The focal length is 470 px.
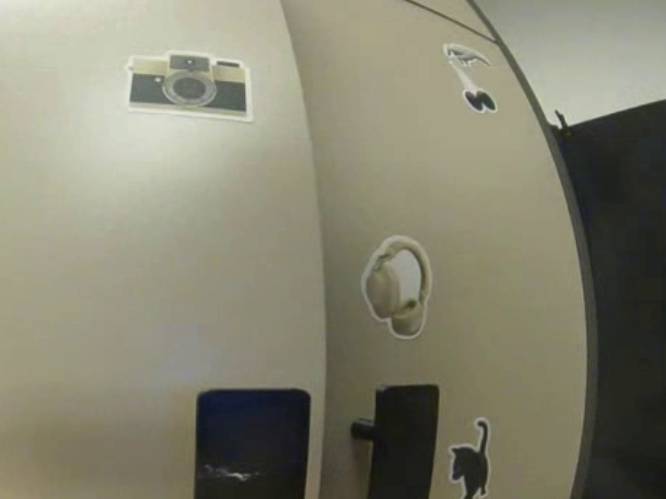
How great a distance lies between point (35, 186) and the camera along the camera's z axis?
0.433 feet

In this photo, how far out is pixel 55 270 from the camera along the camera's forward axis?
0.412 feet

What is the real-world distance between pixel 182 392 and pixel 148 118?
114mm

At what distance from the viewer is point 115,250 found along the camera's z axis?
0.136 m

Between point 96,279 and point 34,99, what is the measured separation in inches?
3.46

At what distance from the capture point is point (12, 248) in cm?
12.1

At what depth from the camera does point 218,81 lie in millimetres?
179

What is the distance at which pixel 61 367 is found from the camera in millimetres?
116

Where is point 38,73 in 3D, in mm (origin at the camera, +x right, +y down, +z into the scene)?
(-106, -88, 148)

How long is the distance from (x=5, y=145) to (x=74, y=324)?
8.0cm

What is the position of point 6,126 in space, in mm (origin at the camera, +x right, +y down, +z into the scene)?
(-111, -58, 135)

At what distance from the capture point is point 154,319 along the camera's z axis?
13.4cm

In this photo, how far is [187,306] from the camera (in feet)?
0.460

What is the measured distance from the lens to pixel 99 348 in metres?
0.123

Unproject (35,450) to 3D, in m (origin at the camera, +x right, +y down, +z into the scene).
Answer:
(-0.085, 0.067, 0.104)
